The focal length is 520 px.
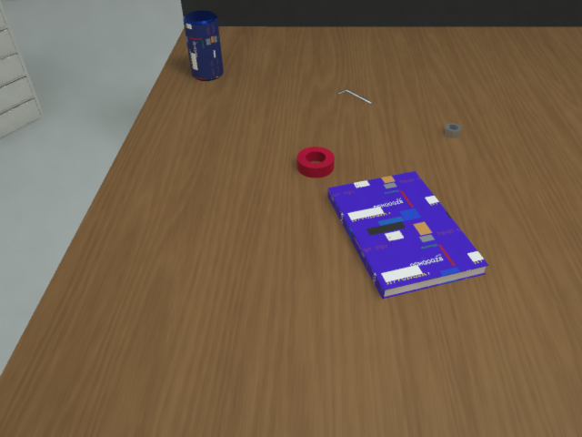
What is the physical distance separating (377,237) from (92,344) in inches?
14.65

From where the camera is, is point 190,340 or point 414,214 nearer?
point 190,340

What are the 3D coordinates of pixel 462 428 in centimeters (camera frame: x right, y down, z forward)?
(16.7, 20.4, 50.4)

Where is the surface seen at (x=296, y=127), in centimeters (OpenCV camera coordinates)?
(0.9, -16.3, 92.3)

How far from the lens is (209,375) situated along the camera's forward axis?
553 mm

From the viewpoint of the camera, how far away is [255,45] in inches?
46.77

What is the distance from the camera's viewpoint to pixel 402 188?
0.759 m

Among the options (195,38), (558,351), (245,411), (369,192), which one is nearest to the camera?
(245,411)

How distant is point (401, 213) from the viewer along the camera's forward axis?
0.718 meters

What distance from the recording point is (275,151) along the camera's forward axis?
0.867 metres

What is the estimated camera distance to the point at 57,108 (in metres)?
2.497

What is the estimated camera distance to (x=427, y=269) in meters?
0.639

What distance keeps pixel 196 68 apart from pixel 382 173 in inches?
18.32

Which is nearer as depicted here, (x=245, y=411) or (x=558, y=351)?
(x=245, y=411)

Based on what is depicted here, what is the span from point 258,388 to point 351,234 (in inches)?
9.76

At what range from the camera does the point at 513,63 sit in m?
1.096

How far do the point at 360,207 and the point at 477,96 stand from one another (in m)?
0.431
